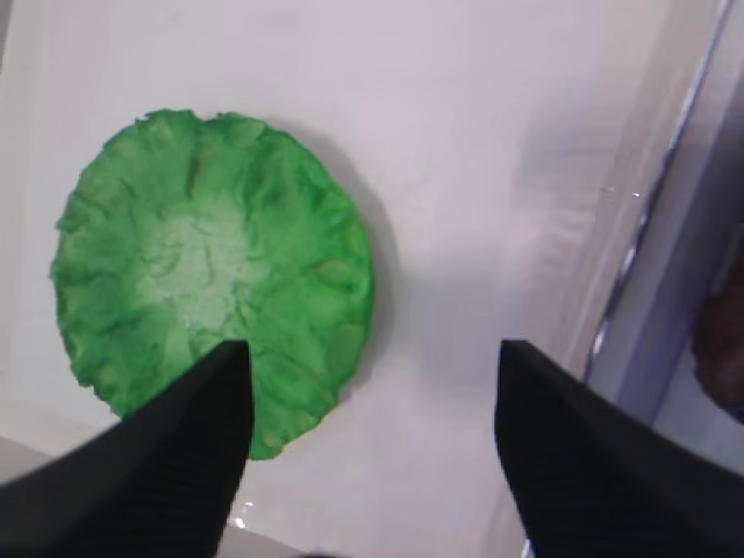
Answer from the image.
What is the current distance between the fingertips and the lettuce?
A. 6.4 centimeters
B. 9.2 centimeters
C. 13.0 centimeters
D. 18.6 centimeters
B
